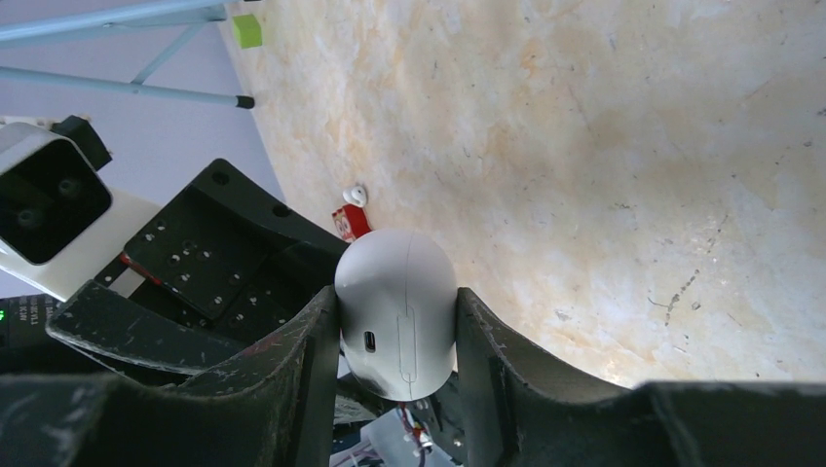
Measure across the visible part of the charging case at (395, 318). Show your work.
Actual size ≈ 5.8 cm
Endpoints: (395, 230), (395, 401)
Size in the image = 401 - 230 = 171 px
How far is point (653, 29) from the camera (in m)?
0.139
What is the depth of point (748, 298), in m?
0.144
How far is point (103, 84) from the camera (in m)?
0.510
